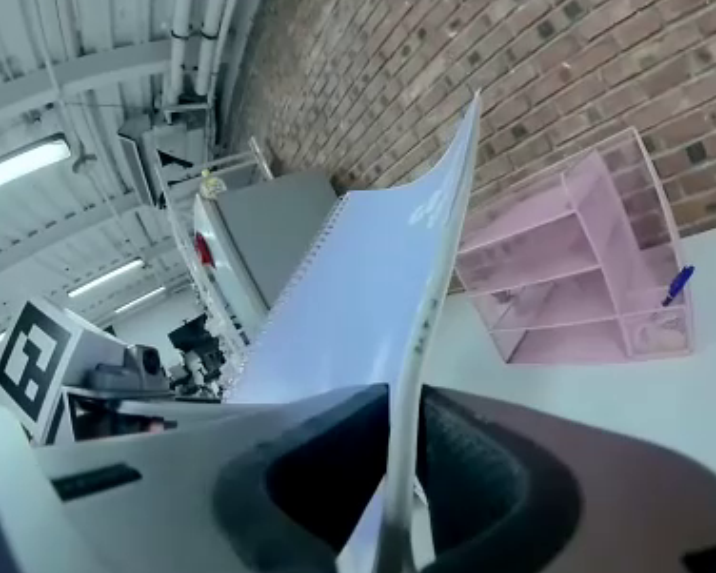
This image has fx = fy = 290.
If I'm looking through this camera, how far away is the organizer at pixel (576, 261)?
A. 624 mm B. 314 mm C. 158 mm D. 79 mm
B
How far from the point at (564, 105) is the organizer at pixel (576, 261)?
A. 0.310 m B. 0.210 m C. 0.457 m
C
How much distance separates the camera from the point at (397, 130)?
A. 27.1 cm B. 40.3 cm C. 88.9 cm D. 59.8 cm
C
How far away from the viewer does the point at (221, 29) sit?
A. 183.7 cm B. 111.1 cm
B
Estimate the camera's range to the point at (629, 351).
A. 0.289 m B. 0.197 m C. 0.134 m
A
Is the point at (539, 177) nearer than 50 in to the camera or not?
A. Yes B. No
A
